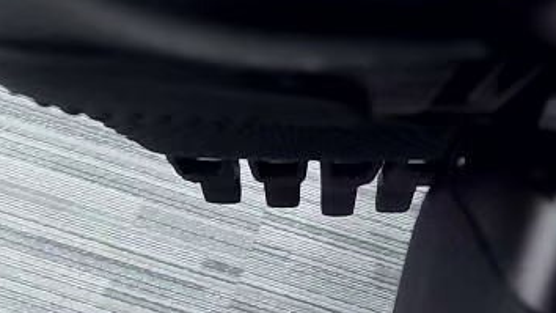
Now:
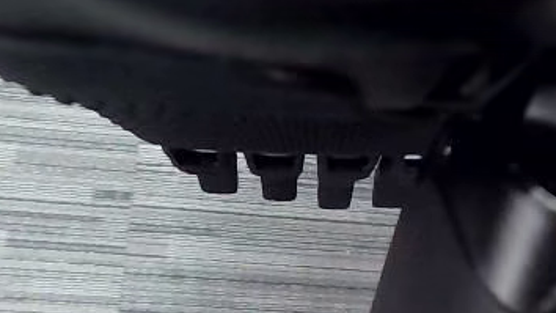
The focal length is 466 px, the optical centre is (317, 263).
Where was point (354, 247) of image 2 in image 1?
out of view
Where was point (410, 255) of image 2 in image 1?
on the gripper
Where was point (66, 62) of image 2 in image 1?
on the gripper
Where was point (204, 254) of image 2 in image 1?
out of view
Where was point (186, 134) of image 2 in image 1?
on the gripper
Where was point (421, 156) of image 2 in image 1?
on the gripper
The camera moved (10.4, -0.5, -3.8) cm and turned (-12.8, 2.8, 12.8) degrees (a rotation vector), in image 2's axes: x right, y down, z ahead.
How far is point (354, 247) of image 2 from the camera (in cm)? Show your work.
Match in image 1: out of view, so can't triangulate
Estimated depth ~ 60.9 cm
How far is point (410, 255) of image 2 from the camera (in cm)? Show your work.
Match in image 1: it moves with the camera, so can't triangulate
Estimated depth ~ 6.8 cm
